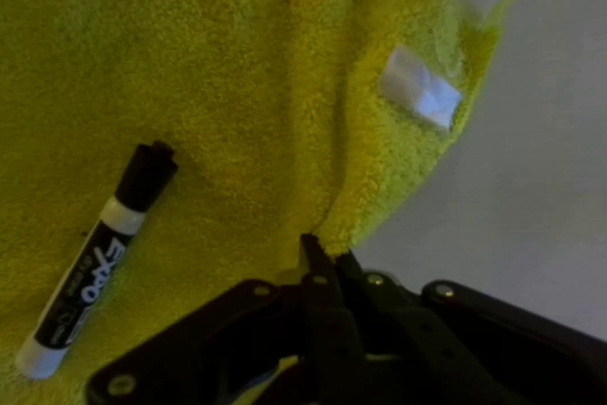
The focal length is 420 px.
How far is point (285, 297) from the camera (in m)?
0.13
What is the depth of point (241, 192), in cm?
17.8
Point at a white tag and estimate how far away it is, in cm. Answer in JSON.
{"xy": [420, 89], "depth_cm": 14.5}
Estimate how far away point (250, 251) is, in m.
0.18
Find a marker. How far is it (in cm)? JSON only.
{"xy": [91, 269], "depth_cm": 17.2}
